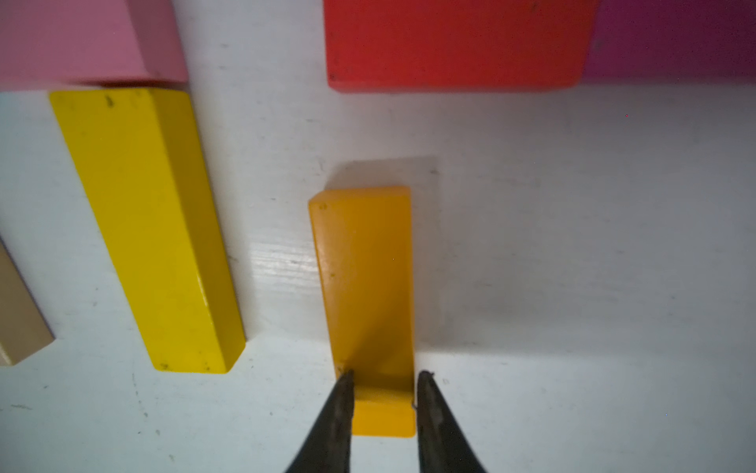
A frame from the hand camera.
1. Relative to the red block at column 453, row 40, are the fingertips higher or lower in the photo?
lower
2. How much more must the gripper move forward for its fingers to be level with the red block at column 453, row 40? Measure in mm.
about 9 mm
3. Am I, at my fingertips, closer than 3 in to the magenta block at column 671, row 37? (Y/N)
N
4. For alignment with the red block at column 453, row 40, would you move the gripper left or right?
right
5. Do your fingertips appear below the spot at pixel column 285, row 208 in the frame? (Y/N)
Y
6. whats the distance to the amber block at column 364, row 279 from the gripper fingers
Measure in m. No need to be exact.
about 0.04 m
